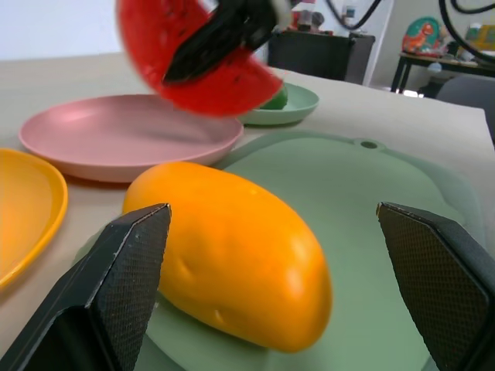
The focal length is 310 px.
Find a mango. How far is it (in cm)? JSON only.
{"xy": [244, 268], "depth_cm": 10.5}
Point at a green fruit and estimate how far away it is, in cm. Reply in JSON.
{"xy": [279, 102], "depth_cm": 39.9}
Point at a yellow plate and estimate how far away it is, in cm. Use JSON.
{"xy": [33, 187], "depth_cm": 20.9}
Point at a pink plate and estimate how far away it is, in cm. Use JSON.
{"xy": [145, 139], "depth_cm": 30.6}
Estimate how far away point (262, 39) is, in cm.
23.4
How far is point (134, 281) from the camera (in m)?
0.071
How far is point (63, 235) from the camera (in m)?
0.182
